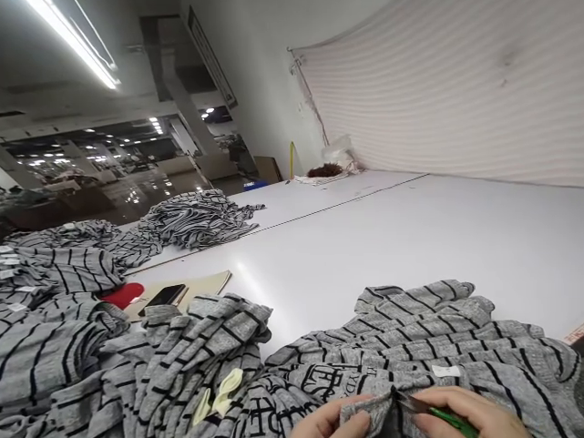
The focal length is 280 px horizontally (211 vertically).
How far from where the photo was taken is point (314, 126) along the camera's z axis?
2532 millimetres

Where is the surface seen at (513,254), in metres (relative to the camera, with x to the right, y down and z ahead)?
(1.014, 0.208, 1.116)

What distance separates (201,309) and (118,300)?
872 mm

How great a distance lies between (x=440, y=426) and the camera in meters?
0.188

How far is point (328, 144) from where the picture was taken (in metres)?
2.484

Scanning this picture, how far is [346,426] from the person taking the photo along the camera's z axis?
21.7cm

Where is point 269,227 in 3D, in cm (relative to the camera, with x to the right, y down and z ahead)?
(-10.2, 6.9, 152.7)

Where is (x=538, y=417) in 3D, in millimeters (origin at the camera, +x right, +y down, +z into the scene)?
(267, 288, 229)

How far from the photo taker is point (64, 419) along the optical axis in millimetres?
328

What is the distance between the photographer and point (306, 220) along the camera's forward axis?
1.532 metres

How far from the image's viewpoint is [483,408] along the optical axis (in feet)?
0.607

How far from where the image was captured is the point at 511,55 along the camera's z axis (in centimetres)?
97.3

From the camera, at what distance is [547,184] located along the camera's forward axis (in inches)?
39.52
